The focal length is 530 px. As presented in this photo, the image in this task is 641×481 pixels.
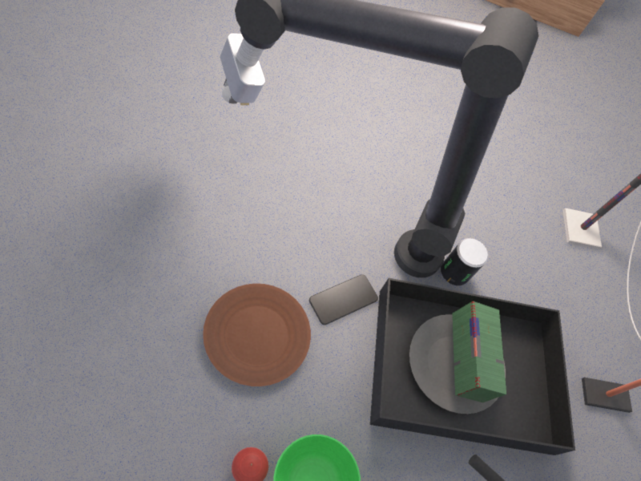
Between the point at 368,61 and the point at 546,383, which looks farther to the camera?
the point at 368,61

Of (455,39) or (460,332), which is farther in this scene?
(460,332)

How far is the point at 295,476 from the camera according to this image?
100.5 centimetres

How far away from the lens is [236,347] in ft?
3.628

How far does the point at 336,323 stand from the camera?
1175mm

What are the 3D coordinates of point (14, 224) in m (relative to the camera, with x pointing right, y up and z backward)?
(-0.665, 0.036, -1.158)

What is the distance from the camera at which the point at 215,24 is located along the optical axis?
1566 mm

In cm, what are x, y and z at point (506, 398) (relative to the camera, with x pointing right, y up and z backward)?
(40.4, -34.4, -115.5)

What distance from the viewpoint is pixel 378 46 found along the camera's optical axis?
851mm

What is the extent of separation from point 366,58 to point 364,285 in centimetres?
76.1

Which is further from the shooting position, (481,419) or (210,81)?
(210,81)

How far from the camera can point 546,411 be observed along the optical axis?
1156mm

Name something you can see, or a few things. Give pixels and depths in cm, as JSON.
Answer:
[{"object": "box", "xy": [478, 353], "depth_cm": 107.6}, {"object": "plate", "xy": [256, 334], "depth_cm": 112.7}, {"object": "phone", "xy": [343, 299], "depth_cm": 119.7}, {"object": "can", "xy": [464, 261], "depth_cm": 118.3}]

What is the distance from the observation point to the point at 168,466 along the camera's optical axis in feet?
3.218

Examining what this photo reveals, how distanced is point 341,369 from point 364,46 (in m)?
0.644

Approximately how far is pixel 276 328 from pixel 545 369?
61.5cm

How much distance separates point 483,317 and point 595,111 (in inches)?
36.95

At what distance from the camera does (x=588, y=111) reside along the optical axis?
1665 millimetres
